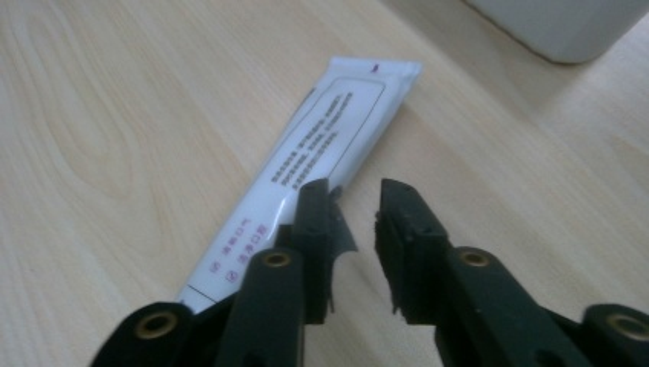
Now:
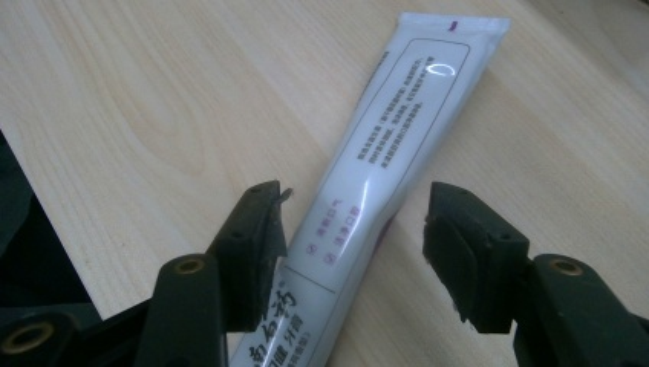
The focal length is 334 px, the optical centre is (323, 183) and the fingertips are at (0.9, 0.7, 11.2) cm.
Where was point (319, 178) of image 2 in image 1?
[236, 200]
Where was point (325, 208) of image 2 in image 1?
[234, 227]
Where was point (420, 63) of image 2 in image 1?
[340, 98]
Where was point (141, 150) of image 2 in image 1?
[68, 173]
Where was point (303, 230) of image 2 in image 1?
[211, 248]
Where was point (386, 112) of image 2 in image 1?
[304, 140]
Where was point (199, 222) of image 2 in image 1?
[118, 247]
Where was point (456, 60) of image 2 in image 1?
[373, 96]
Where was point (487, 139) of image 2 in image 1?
[408, 170]
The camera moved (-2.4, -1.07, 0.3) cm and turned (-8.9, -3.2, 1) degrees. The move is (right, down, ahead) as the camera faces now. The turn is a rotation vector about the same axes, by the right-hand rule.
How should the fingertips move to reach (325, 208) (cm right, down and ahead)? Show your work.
In image 1: (234, 227)
Lens distortion: small
Without the rotation = (234, 227) rotated by (8.9, 3.2, -1) degrees = (255, 176)
Disparity in x = 255 - 325 = -70 px
Pixels from centre = 255 - 323 = -68 px
Depth = (focal length · move right - pixels from centre · move ahead) / disparity = (334 · (-2.4) - (-68) · 0.3) / (-70) = (-801.6 - (-20.4)) / (-70) = -781.2 / (-70) = 11.2 cm
Right of the camera = (x - centre x) · depth / focal length = (325 - 323) · 11.2 / 334 = 0.1 cm
Down from the camera = (y - centre y) · depth / focal length = (208 - 183) · 11.2 / 334 = 0.8 cm
From the fingertips = (right, down, depth) - fingertips = (0.1, 0.8, 11.2) - (0.9, 0.7, 11.2) = (-0.8, 0.1, 0.0) cm
Is that point where the fingertips would close? yes
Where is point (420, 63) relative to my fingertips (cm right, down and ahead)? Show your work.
In image 1: (340, 98)
Lens distortion: small
Without the rotation = (340, 98) rotated by (8.9, 3.2, -1) degrees = (358, 39)
Disparity in x = 358 - 420 = -62 px
Pixels from centre = 358 - 323 = 35 px
Depth = (focal length · move right - pixels from centre · move ahead) / disparity = (334 · (-2.4) - 35 · 0.3) / (-62) = (-801.6 - 10.5) / (-62) = -812.1 / (-62) = 13.1 cm
Right of the camera = (x - centre x) · depth / focal length = (420 - 323) · 13.1 / 334 = 3.8 cm
Down from the camera = (y - centre y) · depth / focal length = (63 - 183) · 13.1 / 334 = -4.7 cm
From the fingertips = (right, down, depth) - fingertips = (3.8, -4.7, 13.1) - (0.9, 0.7, 11.2) = (2.9, -5.4, 1.9) cm
Is that point where the fingertips would close? no
